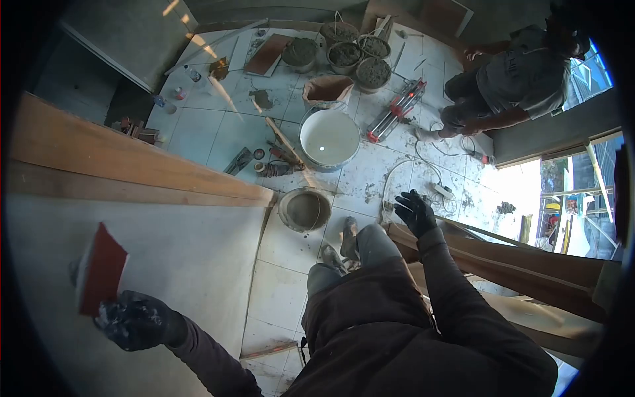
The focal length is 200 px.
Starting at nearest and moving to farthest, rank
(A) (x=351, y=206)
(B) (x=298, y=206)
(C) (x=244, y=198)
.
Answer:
(C) (x=244, y=198), (B) (x=298, y=206), (A) (x=351, y=206)

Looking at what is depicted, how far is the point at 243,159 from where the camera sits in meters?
1.349

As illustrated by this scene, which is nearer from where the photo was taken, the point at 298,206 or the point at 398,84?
the point at 298,206

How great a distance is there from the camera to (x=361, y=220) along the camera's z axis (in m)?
1.308

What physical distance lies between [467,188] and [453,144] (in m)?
0.377

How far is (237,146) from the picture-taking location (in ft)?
4.499

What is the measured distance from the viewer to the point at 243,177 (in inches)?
54.44

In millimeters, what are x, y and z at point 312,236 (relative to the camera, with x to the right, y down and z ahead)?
(-42, 267, 1343)

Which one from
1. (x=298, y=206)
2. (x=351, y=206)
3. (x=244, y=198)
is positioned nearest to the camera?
(x=244, y=198)

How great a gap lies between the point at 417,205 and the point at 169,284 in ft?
2.374

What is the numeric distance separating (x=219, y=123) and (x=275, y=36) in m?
0.969

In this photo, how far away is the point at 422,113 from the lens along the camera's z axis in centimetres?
138.1

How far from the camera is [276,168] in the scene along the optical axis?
1304 millimetres

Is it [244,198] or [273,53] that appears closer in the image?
[244,198]

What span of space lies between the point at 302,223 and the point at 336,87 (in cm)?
82.8

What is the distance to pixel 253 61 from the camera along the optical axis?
1423 mm

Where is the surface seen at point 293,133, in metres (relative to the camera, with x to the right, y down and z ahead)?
(-0.183, -0.437, 1.369)

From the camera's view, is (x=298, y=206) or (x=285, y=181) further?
(x=285, y=181)

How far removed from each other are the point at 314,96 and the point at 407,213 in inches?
31.87

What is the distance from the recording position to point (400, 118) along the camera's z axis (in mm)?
1332

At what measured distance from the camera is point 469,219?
51.59 inches

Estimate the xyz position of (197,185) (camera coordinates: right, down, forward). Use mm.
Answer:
(-299, -27, 436)

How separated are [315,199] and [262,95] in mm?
915
